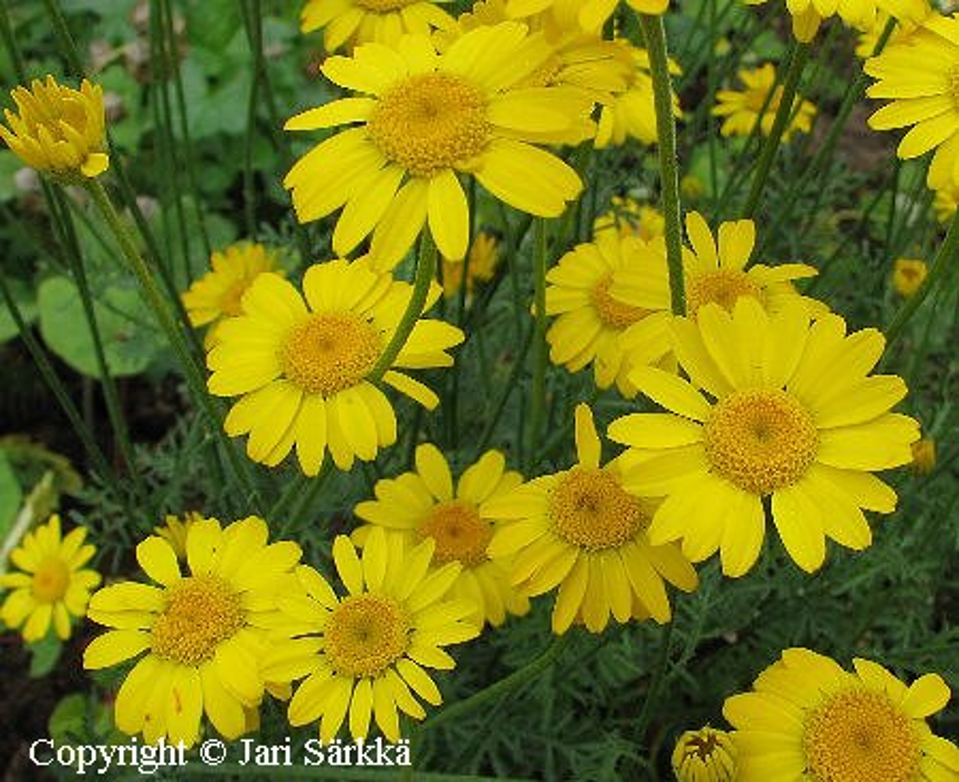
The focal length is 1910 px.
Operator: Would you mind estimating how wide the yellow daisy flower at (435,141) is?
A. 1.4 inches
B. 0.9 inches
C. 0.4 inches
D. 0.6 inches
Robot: A
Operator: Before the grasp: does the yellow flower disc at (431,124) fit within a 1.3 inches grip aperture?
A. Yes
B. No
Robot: A
